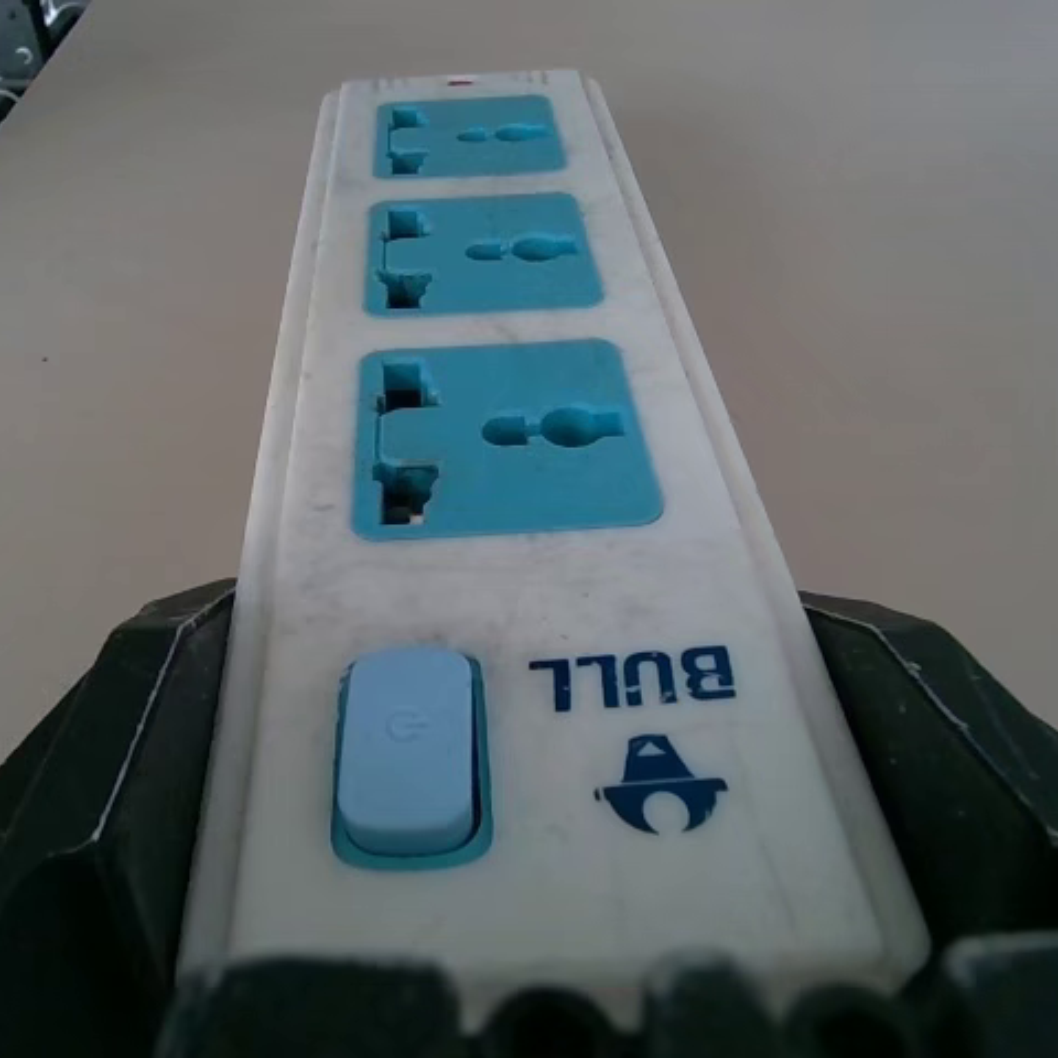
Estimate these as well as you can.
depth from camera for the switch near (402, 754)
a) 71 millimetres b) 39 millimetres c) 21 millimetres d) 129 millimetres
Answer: a
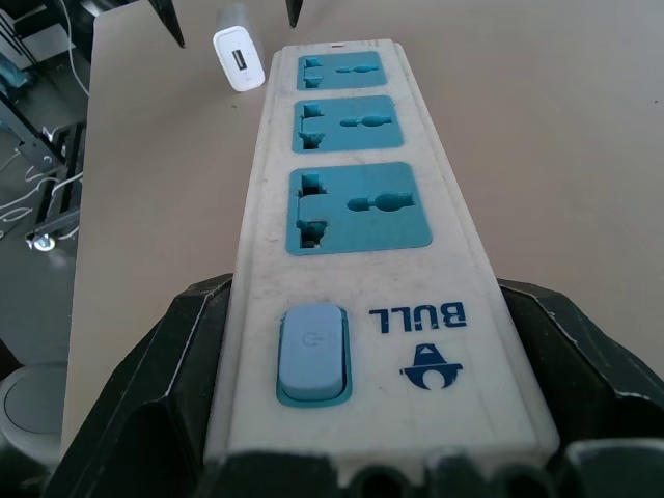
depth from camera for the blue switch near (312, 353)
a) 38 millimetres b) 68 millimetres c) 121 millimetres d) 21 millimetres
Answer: b
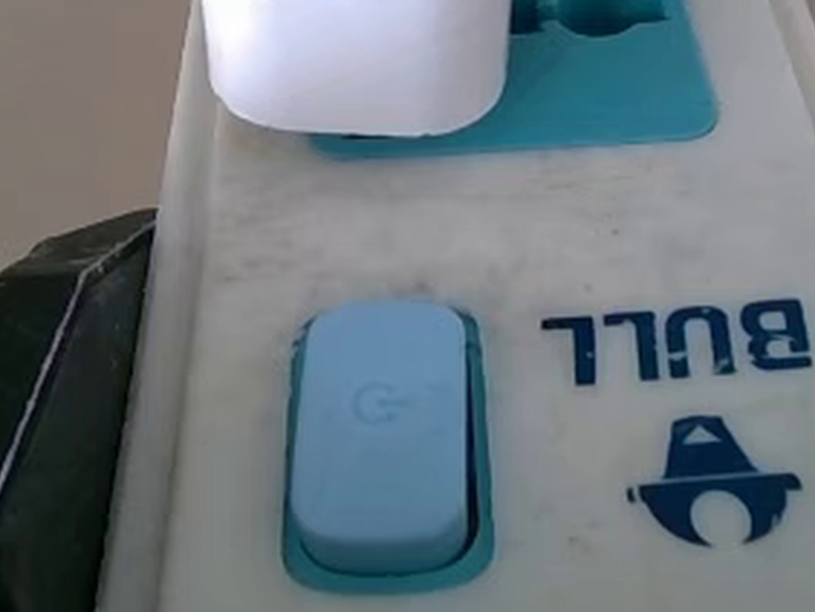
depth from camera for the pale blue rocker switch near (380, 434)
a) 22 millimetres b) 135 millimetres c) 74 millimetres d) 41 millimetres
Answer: c
